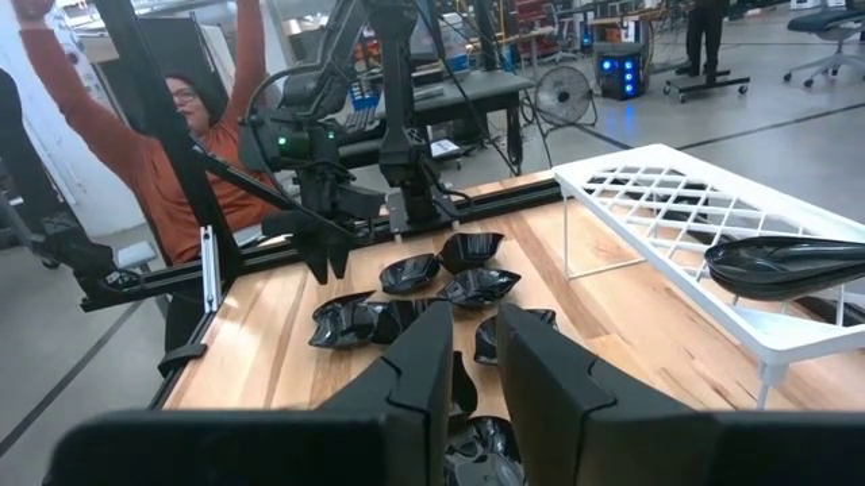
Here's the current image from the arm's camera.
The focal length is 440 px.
Could you check which is nearer to the camera, the glossy black squarish plate near (479,285) or the white lattice tray?
the white lattice tray
